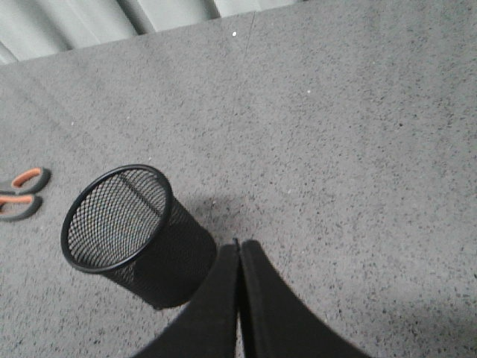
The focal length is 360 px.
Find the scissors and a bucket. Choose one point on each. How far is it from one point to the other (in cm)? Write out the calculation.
Scissors: at (22, 194), depth ~ 46.1 cm
Bucket: at (130, 232), depth ~ 33.5 cm
Offset in the image plane ~ 17.5 cm
Depth offset = 46.1 - 33.5 = 12.6 cm
Distance = sqrt(offset in the image plane**2 + depth offset**2) = sqrt(17.5**2 + 12.6**2) = 21.6 cm
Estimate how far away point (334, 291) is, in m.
0.28
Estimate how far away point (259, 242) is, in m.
0.32
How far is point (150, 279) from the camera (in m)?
0.26
